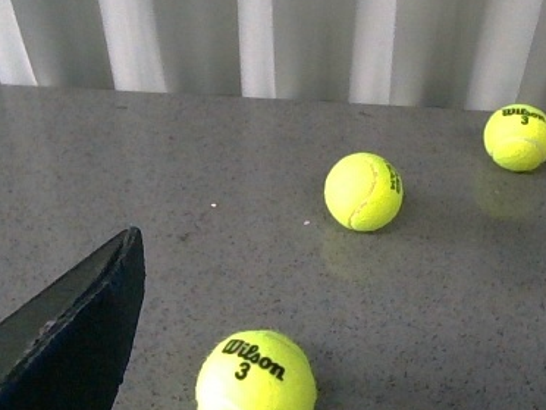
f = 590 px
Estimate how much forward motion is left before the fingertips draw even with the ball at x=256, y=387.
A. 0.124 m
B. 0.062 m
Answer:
A. 0.124 m
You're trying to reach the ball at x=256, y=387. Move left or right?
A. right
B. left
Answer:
B. left
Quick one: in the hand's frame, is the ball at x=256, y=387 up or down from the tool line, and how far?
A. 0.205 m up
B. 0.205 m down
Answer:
B. 0.205 m down
